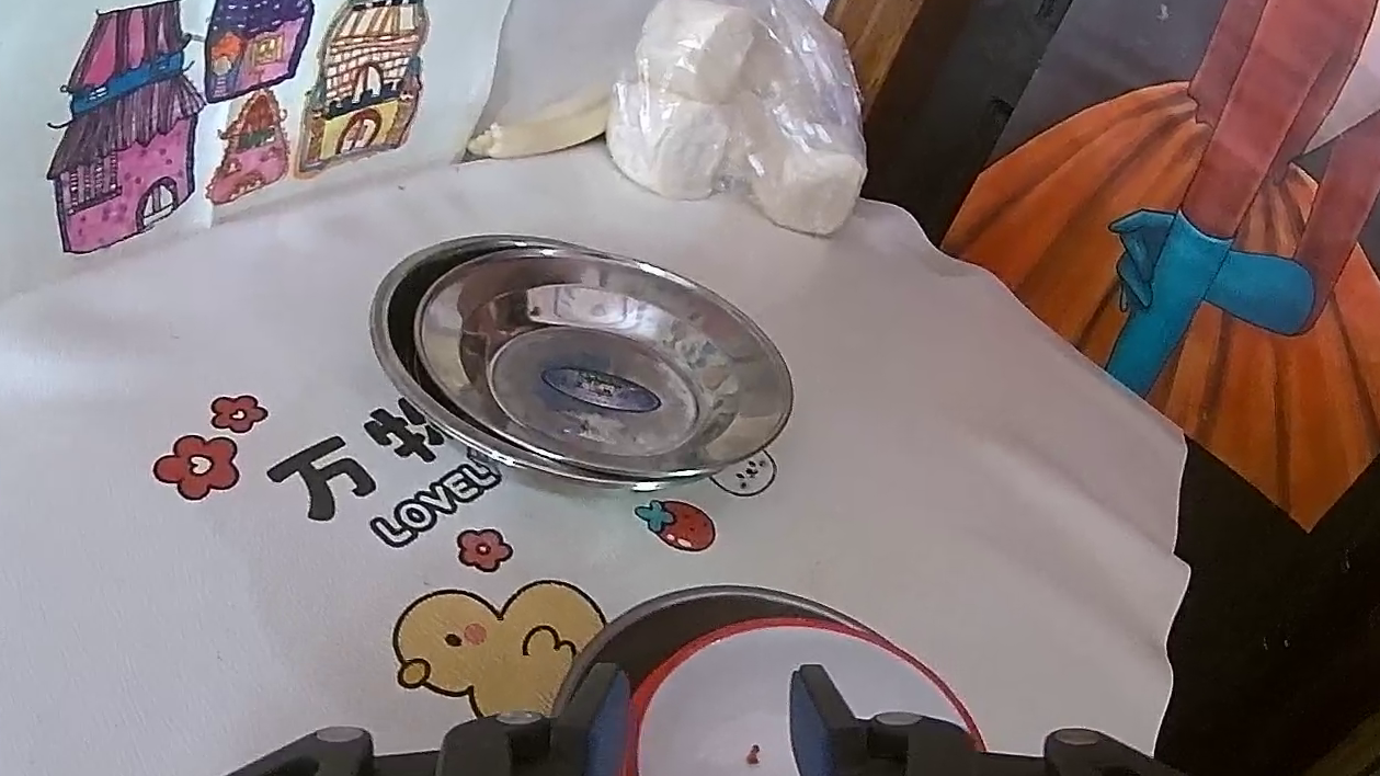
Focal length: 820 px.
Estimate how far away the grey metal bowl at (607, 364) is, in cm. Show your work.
Physical span: about 15.5 cm
Edge pixels: (416, 323), (791, 406)
Apparent span = sqrt((791 - 416)^2 + (406 - 323)^2) = 384 px
Distance = focal length * physical span / apparent span = 820 * 15.5 / 384 = 33.1 cm
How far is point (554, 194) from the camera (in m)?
0.478
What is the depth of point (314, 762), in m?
0.085
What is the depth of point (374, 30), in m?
0.348
